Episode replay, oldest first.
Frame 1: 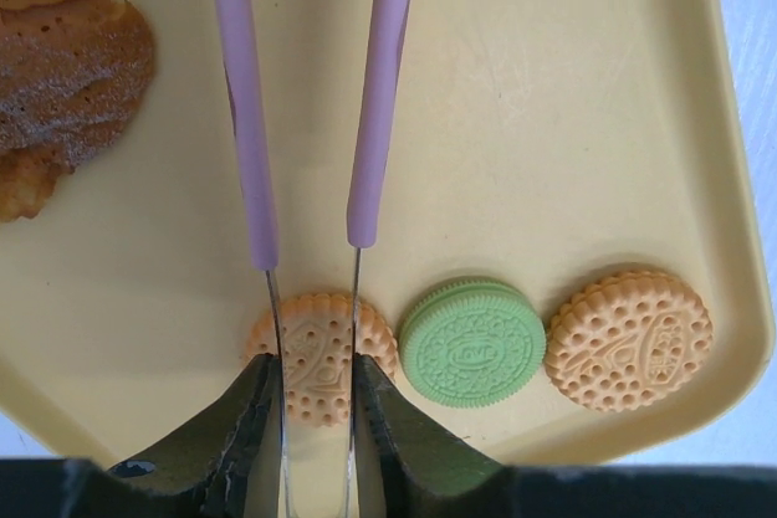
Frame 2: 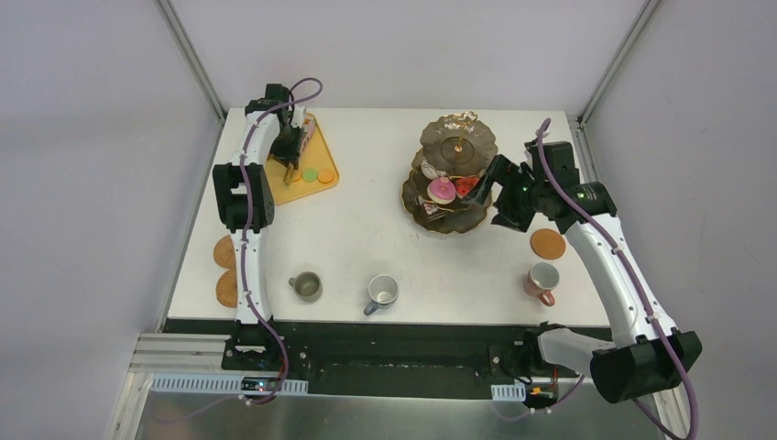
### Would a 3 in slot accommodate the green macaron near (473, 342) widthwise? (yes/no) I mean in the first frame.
yes

